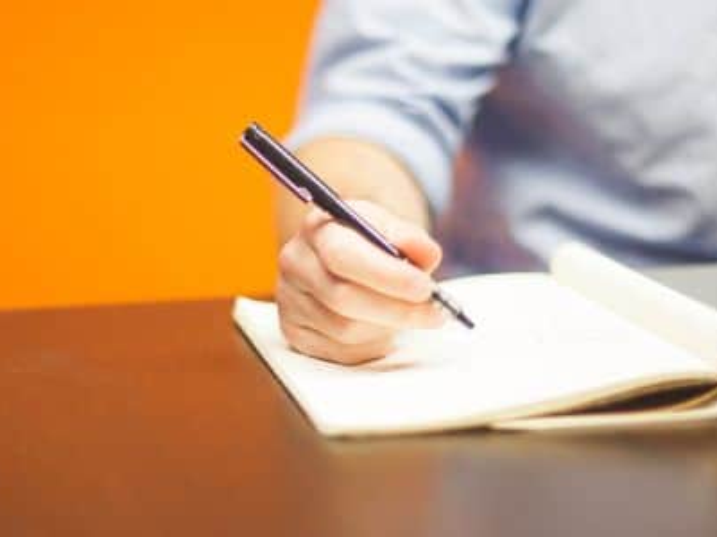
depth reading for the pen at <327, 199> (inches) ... 37.2
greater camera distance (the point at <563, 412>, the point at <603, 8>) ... point at <603, 8>
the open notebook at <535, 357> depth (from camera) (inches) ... 36.5
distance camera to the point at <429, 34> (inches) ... 55.3
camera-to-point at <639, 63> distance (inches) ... 55.5
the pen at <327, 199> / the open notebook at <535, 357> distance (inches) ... 4.7
